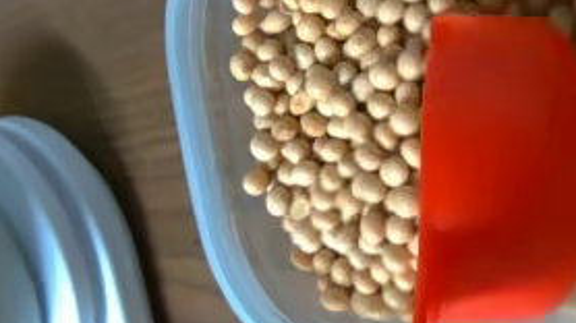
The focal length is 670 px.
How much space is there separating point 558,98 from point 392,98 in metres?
0.05

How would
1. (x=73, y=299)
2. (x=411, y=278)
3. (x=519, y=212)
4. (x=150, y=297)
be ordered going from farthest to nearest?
(x=150, y=297), (x=73, y=299), (x=411, y=278), (x=519, y=212)

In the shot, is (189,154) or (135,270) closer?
(189,154)

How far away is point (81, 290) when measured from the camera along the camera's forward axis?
0.30 metres

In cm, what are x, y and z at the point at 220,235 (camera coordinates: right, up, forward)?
(-1.6, -1.8, 17.1)

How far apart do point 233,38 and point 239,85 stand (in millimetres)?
12

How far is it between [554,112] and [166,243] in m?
0.24

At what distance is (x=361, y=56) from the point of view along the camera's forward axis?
6.07 inches

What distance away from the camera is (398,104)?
0.489 ft

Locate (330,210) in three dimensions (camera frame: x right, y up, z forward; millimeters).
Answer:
(11, -12, 165)

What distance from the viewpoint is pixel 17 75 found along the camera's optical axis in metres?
0.37

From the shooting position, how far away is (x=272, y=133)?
0.17m

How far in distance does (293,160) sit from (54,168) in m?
0.18

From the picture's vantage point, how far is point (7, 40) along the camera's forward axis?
372 mm

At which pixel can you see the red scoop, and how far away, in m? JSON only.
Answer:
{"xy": [506, 170], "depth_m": 0.099}

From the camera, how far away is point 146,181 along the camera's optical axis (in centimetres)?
31.5

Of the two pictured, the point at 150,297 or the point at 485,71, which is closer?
the point at 485,71

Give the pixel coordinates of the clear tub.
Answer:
(195, 7)

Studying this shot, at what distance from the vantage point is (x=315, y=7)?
0.16 meters
